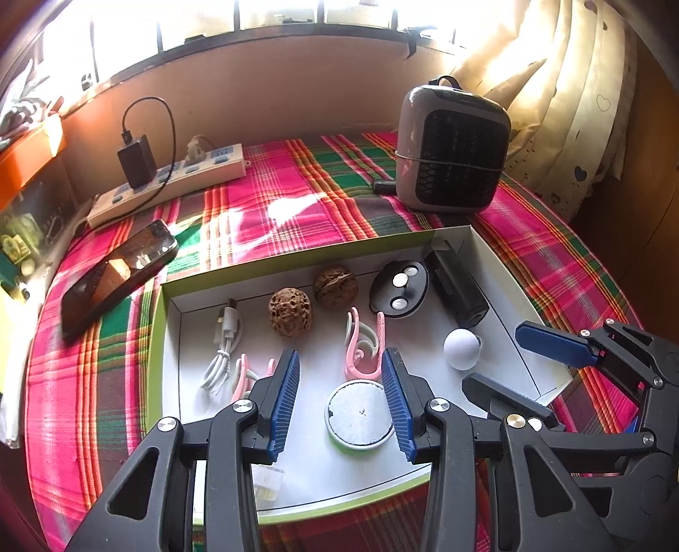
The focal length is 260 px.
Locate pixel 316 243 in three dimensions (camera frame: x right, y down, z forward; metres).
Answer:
(-0.020, -0.038, 0.220)

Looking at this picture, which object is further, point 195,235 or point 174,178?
point 174,178

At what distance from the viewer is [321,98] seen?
14.72 inches

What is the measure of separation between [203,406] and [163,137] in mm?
451

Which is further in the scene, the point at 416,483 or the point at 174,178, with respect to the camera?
the point at 174,178

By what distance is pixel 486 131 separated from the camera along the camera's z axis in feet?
0.591

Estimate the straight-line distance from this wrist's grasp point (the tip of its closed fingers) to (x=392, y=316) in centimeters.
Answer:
4.9

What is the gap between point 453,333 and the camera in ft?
0.489

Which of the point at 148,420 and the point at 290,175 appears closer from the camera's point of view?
the point at 148,420

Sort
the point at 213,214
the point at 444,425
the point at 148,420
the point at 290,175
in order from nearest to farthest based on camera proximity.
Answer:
the point at 444,425 < the point at 148,420 < the point at 213,214 < the point at 290,175

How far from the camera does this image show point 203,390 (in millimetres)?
138

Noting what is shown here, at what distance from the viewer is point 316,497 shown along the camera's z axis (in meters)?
0.105

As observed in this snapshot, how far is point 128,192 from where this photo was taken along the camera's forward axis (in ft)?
0.845

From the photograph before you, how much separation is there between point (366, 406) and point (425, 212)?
20.9 centimetres

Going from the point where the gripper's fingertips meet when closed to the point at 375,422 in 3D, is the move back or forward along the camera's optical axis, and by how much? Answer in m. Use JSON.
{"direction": "back", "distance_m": 0.026}

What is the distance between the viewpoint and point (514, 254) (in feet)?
0.741

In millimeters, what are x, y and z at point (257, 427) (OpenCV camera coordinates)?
(-26, 44, 72)

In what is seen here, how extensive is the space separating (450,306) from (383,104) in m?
0.432

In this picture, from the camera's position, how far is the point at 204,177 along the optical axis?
0.916 ft

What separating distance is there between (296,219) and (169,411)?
0.629ft

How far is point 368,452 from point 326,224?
0.192 metres

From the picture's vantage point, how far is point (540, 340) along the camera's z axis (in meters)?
0.121

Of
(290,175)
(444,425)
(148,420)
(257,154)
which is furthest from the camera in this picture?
(257,154)

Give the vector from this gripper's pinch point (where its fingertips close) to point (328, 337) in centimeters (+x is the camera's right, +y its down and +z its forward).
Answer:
(-0.7, -0.3, 3.5)

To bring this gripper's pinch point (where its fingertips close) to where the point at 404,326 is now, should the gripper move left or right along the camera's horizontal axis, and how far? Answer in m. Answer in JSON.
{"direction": "right", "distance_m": 0.044}

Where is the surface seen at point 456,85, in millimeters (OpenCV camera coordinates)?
(126, -217, 197)

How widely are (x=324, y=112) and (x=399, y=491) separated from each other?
0.511 m
